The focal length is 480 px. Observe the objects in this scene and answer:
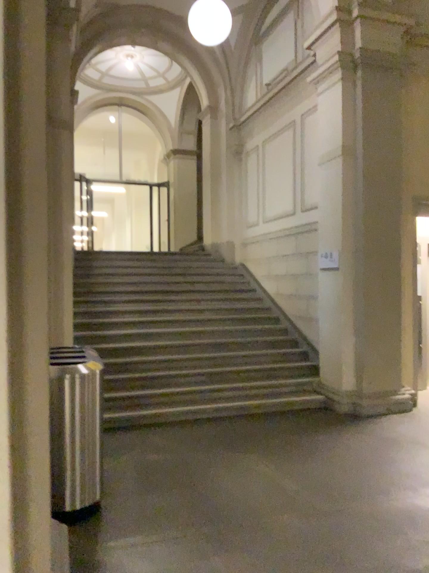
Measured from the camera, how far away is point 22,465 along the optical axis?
2.09 meters

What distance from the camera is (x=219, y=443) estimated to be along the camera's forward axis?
465 centimetres

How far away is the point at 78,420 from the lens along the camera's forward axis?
3109 millimetres

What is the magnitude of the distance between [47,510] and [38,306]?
2.96 ft

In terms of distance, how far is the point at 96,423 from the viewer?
3264mm

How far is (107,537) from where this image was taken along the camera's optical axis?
2945mm

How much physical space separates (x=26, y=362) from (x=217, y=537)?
1680mm

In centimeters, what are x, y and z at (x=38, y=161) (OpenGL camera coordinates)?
(-77, 54, -208)

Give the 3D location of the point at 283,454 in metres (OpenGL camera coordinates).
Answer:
(0.62, -1.52, -4.32)

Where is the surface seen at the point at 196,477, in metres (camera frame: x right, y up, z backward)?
(-0.15, -1.53, -3.84)

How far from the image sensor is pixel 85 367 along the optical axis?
10.6 ft

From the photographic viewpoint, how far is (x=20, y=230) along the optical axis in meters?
2.06

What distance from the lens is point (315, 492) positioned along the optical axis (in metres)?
3.54

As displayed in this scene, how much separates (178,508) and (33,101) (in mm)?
2694

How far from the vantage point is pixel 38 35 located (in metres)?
2.08

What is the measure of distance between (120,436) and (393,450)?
2.65 meters
